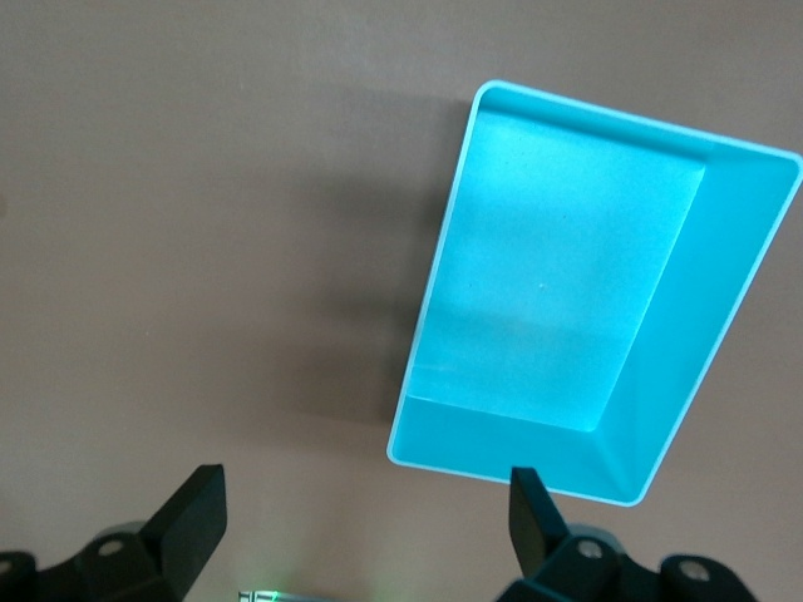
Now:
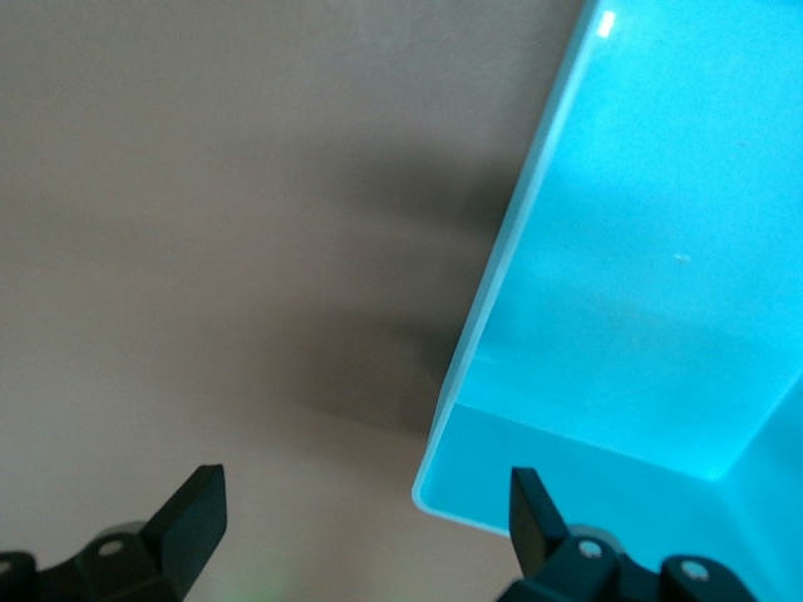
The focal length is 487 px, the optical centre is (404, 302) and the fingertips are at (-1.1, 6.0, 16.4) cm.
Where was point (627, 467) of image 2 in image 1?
[533, 429]
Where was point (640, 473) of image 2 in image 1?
[541, 432]
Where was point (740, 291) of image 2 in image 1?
[583, 304]
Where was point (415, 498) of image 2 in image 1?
[390, 455]
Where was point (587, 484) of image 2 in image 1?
[506, 442]
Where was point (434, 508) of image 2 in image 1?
[405, 461]
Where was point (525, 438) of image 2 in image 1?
[462, 416]
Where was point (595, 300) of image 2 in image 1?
[493, 318]
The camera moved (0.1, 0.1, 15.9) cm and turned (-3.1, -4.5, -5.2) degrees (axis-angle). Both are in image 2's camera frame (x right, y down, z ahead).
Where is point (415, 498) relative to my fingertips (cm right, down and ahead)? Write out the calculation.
Same point in image 1: (390, 455)
Lens distortion: small
Corrected for the turn = (390, 455) rotated by (3.1, 4.5, 5.2) degrees = (416, 426)
Parallax in y = 426 - 498 = -72 px
Pixels from centre = 426 - 302 = 124 px
Depth = (focal length · move down - pixels from centre · move ahead) / parallax = (487 · 0.1 - 124 · 15.9) / (-72) = (48.7 - 1971.6) / (-72) = -1922.9 / (-72) = 26.7 cm
Right of the camera = (x - centre x) · depth / focal length = (415 - 404) · 26.7 / 487 = 0.6 cm
Down from the camera = (y - centre y) · depth / focal length = (498 - 302) · 26.7 / 487 = 10.7 cm
From the fingertips = (right, down, depth) - fingertips = (0.6, 10.7, 26.7) - (-1.1, 6.0, 16.4) = (1.7, 4.7, 10.3) cm
Between the fingers? no
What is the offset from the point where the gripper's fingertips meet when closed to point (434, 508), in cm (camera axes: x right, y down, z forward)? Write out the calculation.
Same point in image 1: (405, 461)
Lens distortion: small
Corrected for the turn = (405, 461) rotated by (3.1, 4.5, 5.2) degrees = (430, 434)
Parallax in y = 434 - 508 = -74 px
Pixels from centre = 434 - 302 = 132 px
Depth = (focal length · move down - pixels from centre · move ahead) / parallax = (487 · 0.1 - 132 · 15.9) / (-74) = (48.7 - 2098.8) / (-74) = -2050.1 / (-74) = 27.7 cm
Right of the camera = (x - centre x) · depth / focal length = (434 - 404) · 27.7 / 487 = 1.7 cm
Down from the camera = (y - centre y) · depth / focal length = (508 - 302) · 27.7 / 487 = 11.7 cm
From the fingertips = (right, down, depth) - fingertips = (1.7, 11.7, 27.7) - (-1.1, 6.0, 16.4) = (2.8, 5.7, 11.3) cm
Between the fingers? no
